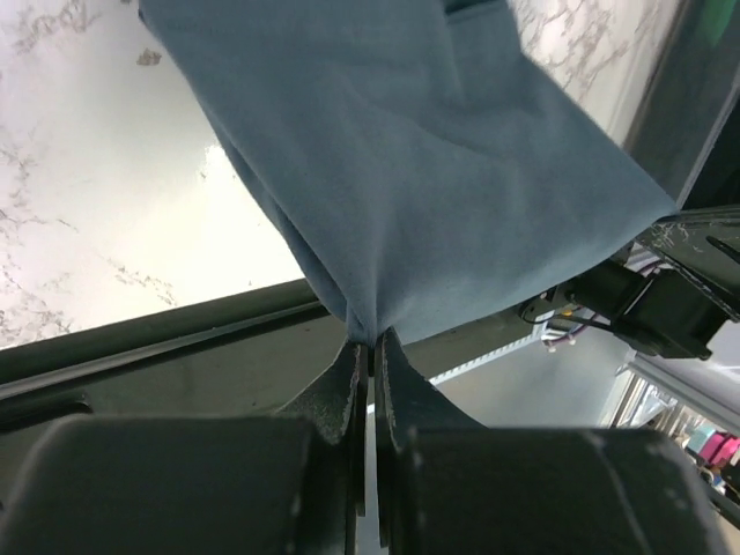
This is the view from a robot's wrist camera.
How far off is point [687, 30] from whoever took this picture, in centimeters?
Maybe 42.2 cm.

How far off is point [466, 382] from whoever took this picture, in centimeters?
Maybe 51.2 cm.

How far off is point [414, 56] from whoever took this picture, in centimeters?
Maybe 24.3 cm.

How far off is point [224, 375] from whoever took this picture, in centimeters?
Maybe 31.7 cm.

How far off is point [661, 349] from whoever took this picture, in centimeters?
Maybe 45.0 cm.

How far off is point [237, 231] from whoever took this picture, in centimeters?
Maybe 27.7 cm.

